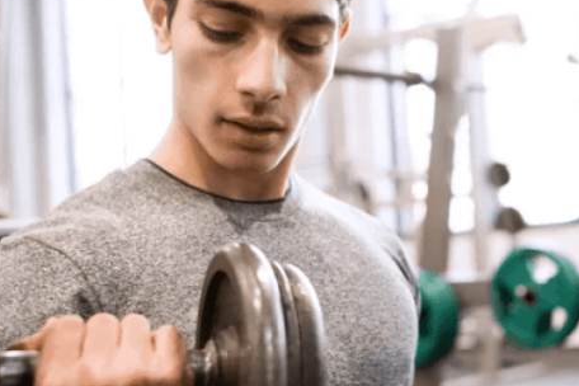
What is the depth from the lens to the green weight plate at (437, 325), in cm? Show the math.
Edge pixels: (429, 271), (426, 366)
Physical span across the line of sight ≈ 21.0 cm
Span in the image = √((429 − 426)² + (366 − 271)²) = 95 px
Focal length ≈ 940 px
Distance from the camera = focal length × physical span / span in the image = 940 × 21.0 / 95 = 207.8 cm
